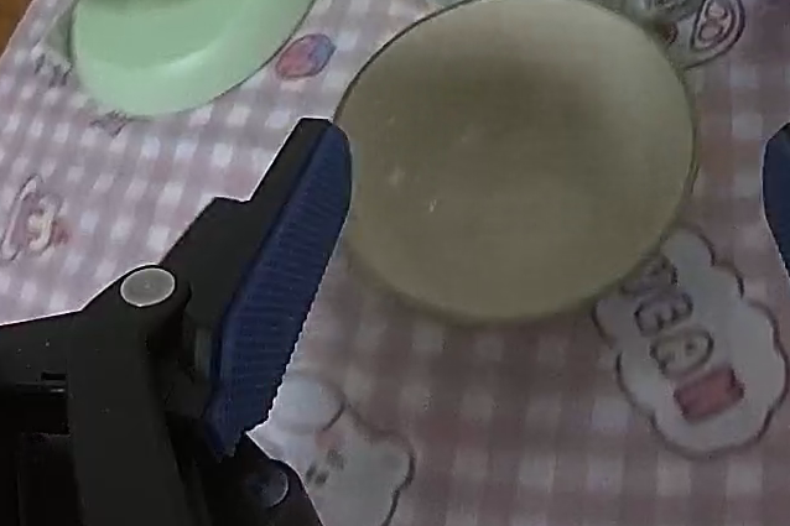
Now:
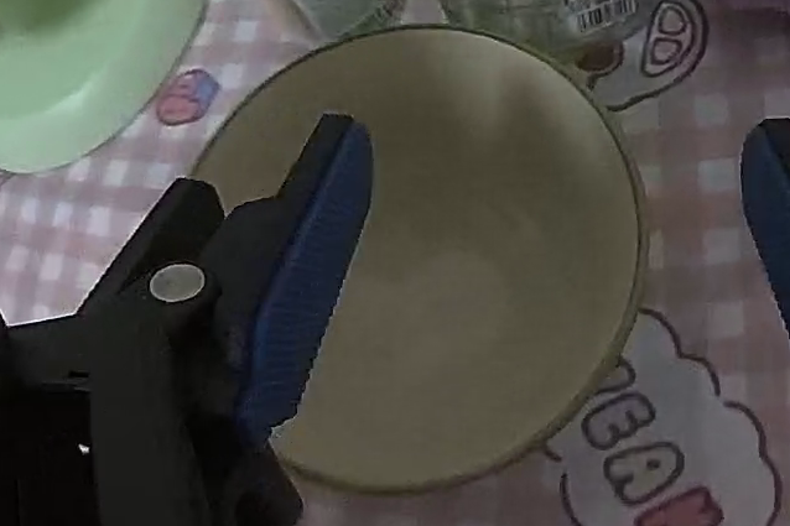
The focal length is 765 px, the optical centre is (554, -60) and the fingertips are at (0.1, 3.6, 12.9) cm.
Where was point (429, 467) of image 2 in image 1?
[504, 308]
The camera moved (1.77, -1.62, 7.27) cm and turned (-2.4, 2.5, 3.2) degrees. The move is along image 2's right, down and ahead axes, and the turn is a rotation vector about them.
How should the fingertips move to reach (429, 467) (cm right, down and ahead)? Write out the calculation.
Same point in image 1: (504, 308)
Lens distortion: too large to triangulate
Depth by eye ≈ 13.5 cm
Right of the camera ≈ -2.7 cm
Down from the camera ≈ 11.4 cm
From the fingertips = (right, down, depth) - fingertips = (-2.7, 11.4, 13.5) - (0.1, 3.6, 12.9) = (-2.8, 7.8, 0.6) cm
Between the fingers? no
